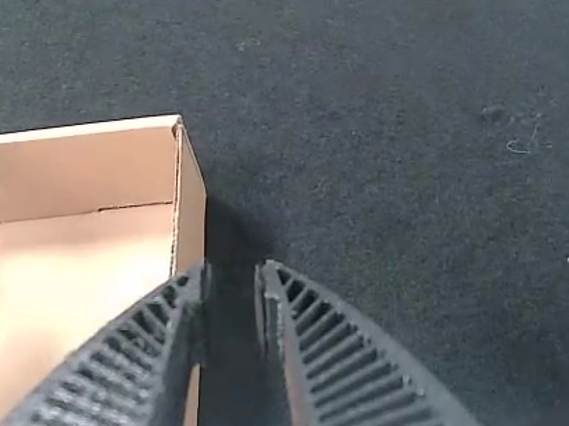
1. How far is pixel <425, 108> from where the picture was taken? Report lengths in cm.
29.3
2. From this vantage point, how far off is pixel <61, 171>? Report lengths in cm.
26.0
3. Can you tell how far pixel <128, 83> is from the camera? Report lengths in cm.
33.0
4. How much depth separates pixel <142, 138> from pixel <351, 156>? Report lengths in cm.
4.0
